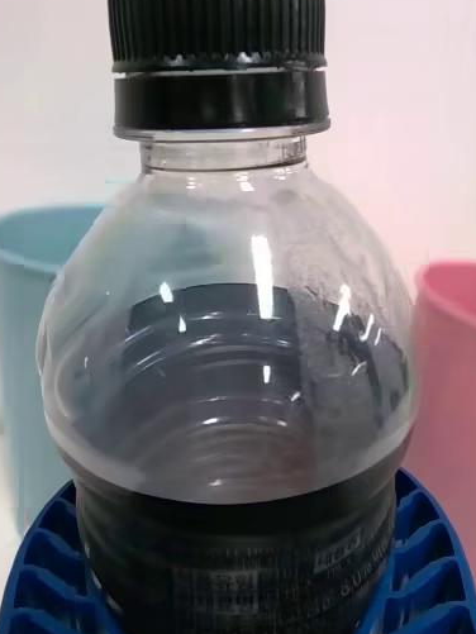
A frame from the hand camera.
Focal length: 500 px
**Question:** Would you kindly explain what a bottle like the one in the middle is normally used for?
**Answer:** It is normally used for holding and storing a drink or other liquid.

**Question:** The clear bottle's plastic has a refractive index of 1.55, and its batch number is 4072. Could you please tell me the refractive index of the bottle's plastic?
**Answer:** It is 1.55.

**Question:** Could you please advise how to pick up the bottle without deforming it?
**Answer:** Grip it gently, ideally by the cap.

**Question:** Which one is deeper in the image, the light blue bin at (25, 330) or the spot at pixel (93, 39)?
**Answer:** The spot at pixel (93, 39)

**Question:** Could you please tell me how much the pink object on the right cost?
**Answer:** I'm sorry, but the price of the pink object can't be determined from a photo.

